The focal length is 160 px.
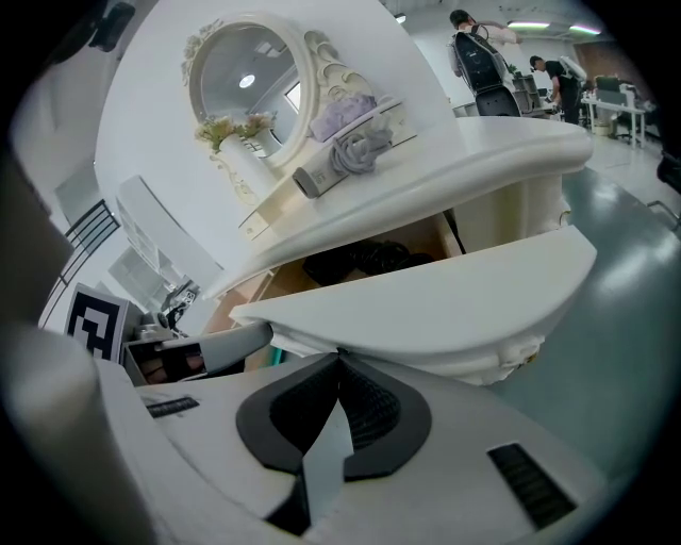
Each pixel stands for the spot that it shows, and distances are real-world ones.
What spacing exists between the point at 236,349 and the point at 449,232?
0.702 feet

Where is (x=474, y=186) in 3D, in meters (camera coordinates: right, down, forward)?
(0.092, -0.059, 0.084)

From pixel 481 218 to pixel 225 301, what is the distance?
686 mm

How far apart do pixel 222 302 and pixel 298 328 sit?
52.7cm

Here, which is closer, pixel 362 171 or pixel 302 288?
pixel 362 171

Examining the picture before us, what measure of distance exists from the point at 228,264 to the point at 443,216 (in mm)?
1406

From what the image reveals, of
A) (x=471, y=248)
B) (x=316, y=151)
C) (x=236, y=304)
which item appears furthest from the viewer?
(x=236, y=304)

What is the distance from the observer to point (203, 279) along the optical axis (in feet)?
3.478

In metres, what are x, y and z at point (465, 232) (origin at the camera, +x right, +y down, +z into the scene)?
(0.144, -0.045, 0.156)

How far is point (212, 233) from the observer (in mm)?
897

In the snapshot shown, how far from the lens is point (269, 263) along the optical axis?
0.230 meters

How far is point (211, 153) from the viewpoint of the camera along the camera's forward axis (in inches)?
18.68

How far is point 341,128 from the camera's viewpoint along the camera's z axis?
0.292m

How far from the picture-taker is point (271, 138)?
1.633 ft

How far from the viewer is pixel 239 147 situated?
386mm

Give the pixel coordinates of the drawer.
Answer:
(447, 303)

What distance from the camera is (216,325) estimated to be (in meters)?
0.447

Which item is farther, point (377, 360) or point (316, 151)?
point (316, 151)
